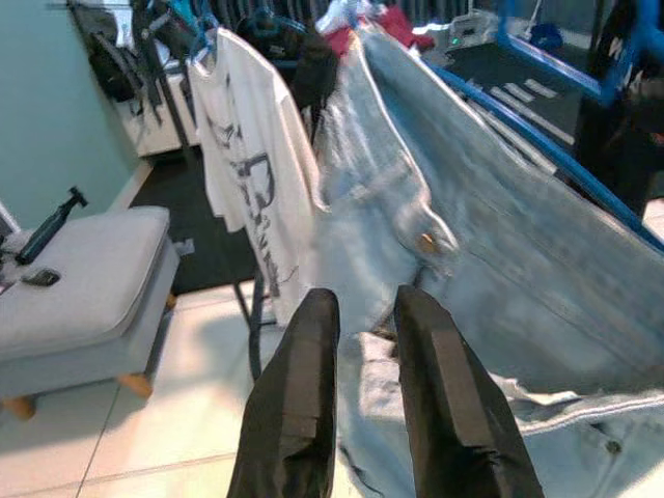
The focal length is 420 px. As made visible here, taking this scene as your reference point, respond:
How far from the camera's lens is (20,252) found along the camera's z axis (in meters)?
1.079

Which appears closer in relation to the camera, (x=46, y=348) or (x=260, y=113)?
(x=260, y=113)

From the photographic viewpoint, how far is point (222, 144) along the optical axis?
80.7 cm

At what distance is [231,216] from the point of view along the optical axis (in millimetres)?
934

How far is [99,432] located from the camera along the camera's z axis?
3.470 feet

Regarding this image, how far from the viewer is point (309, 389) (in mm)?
64

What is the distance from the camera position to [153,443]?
100.8cm

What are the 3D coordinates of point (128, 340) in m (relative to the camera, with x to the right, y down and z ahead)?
(-0.471, 0.211, 0.957)

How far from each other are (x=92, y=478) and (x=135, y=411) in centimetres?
16.9

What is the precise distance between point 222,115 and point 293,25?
0.200 meters

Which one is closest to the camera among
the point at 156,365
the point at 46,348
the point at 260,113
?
the point at 260,113

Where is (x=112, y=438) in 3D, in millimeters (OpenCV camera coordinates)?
(-550, 471, 1038)

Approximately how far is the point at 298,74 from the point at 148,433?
915 millimetres

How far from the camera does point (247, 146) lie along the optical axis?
2.304ft

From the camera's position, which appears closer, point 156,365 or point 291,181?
point 291,181

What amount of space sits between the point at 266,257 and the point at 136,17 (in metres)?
0.464

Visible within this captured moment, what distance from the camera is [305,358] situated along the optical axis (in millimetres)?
70

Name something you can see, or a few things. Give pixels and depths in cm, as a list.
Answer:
- white shirt [253, 176]: 73.3 cm
